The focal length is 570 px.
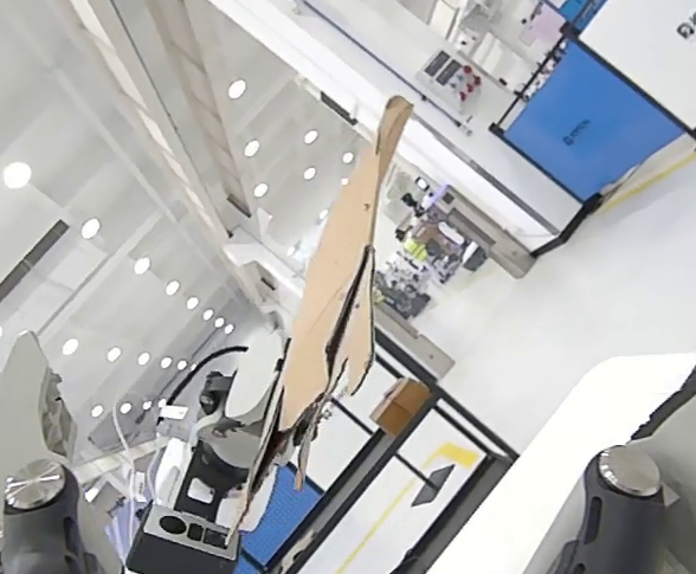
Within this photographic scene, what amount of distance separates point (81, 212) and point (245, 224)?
61.23 inches

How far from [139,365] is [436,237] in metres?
3.502

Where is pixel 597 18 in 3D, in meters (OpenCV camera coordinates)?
(1.391, -1.526, 3.200)

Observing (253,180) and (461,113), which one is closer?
(461,113)

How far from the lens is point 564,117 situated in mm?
3928

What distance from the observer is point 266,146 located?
5.605m

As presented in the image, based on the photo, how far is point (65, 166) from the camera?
438.3 centimetres

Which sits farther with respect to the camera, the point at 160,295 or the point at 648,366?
the point at 160,295

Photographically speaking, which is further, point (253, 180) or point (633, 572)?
point (253, 180)

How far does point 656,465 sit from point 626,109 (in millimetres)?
3966

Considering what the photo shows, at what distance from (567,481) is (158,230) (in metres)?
5.914

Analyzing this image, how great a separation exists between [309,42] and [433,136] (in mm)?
1180

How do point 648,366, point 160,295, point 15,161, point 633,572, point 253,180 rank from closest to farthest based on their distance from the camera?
point 633,572
point 648,366
point 15,161
point 253,180
point 160,295

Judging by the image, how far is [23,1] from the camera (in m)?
3.337

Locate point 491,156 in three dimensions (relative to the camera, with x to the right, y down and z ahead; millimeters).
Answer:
(1023, -959, 4280)

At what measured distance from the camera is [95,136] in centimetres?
445.2

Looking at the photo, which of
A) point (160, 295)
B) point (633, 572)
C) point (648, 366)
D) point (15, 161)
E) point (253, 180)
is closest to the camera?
point (633, 572)

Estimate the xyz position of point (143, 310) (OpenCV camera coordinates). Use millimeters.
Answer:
(-2321, 294, 6188)

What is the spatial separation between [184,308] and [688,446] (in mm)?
6588

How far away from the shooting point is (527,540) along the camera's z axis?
1.992ft

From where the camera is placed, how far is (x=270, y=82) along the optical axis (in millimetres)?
5338

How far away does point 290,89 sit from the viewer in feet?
18.414

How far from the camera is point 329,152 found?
5654mm
